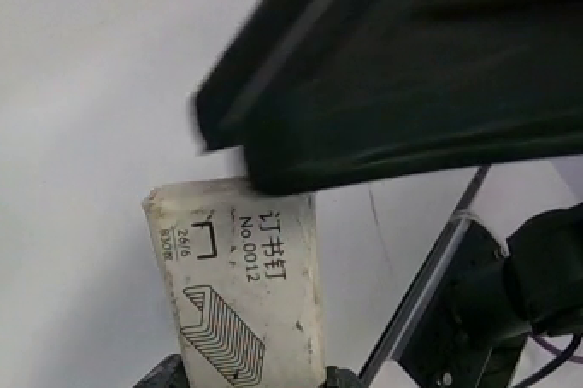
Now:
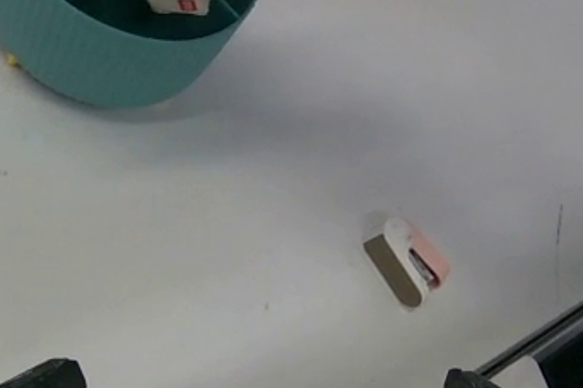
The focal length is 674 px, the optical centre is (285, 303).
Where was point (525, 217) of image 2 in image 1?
[338, 211]
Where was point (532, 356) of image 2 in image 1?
[392, 355]
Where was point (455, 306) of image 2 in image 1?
[305, 344]
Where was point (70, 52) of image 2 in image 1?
out of view
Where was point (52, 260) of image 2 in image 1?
out of view
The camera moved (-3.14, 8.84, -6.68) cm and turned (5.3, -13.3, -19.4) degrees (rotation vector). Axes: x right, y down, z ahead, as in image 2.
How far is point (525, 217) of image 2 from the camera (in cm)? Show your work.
Match in image 1: (338, 211)
Lens distortion: small
Corrected for the turn = (338, 211) rotated by (-5.3, 13.3, 19.4) degrees = (516, 321)
Shift in y = 321 - 217 = 104 px
Pixels from centre = 321 - 303 = 18 px
Depth = (focal length * move down - pixels from centre * move ahead) / shift = (674 * 8.84 - 18 * (-6.68)) / 104 = (5958.16 - (-120.24)) / 104 = 6078.4 / 104 = 58.4 cm
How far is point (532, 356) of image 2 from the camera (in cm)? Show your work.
Match in image 1: (392, 355)
Lens distortion: small
Corrected for the turn = (392, 355) rotated by (-5.3, 13.3, 19.4) degrees = (524, 486)
Shift in y = 486 - 356 = 130 px
Pixels from centre = 486 - 303 = 183 px
Depth = (focal length * move down - pixels from centre * move ahead) / shift = (674 * 8.84 - 183 * (-6.68)) / 130 = (5958.16 - (-1222.44)) / 130 = 7180.6 / 130 = 55.2 cm
